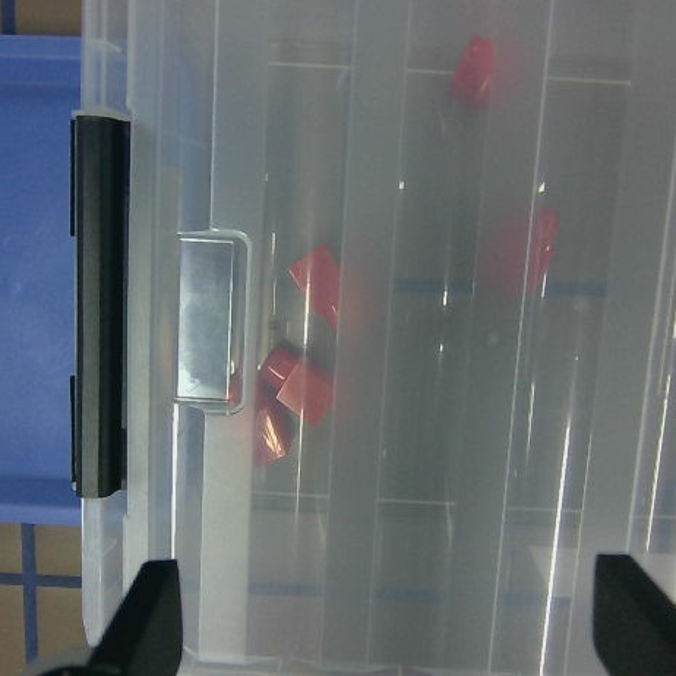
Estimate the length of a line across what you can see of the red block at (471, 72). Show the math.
Physical size ≈ 1.5 cm
Opposite edges: (455, 70), (491, 76)
Size in the image = √((491 - 455)² + (76 - 70)²) = 36 px
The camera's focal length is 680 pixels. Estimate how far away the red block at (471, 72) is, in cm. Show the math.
Distance = focal length · physical size / size in the image = 680 · 1.5 / 36 = 28.3 cm
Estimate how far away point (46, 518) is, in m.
0.485
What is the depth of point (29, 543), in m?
0.513
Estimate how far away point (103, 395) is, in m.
0.313
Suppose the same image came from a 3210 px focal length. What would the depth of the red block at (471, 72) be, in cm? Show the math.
Distance = focal length · physical size / size in the image = 3210 · 1.5 / 36 = 133.8 cm
